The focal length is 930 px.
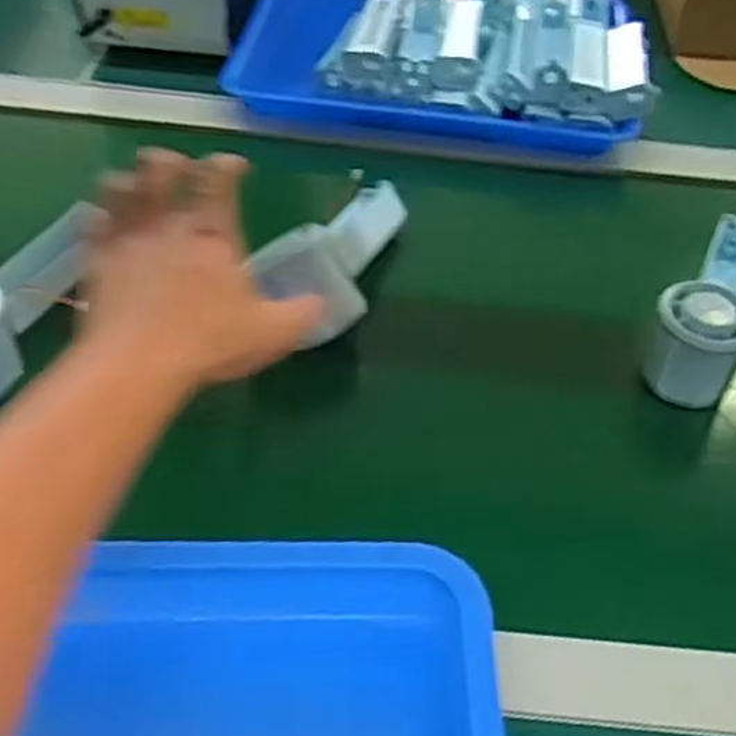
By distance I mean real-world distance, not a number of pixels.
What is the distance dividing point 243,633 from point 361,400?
9.35 inches

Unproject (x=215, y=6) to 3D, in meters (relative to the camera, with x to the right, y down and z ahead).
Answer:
(-0.123, -0.295, 0.766)

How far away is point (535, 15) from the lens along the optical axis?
0.772m

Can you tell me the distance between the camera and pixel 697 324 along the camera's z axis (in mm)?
534

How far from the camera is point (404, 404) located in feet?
2.187

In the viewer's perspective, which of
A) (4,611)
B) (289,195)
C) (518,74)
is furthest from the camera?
(289,195)

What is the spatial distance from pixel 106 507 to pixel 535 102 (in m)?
0.513

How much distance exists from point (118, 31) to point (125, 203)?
38.7 cm

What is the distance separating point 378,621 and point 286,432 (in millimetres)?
246

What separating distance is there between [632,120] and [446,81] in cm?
15.0

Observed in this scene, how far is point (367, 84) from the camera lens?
0.737 meters

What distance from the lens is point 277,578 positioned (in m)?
0.471

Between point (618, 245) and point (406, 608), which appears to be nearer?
point (406, 608)

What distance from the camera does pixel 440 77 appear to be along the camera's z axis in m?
0.738

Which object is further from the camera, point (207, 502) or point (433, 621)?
point (207, 502)

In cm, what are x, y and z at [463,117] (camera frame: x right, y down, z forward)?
(7.7, -20.2, 74.4)

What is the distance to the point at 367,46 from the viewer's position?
0.727 meters

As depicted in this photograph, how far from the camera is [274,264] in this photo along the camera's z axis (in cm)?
53.4

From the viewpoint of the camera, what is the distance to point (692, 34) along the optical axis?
84.2 centimetres

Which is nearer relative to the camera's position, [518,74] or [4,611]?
[4,611]

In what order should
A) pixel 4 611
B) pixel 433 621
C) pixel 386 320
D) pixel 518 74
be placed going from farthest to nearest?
pixel 518 74, pixel 386 320, pixel 433 621, pixel 4 611

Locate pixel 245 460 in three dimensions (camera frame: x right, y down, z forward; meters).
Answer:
(-0.089, 0.067, 0.682)

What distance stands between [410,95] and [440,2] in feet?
0.373
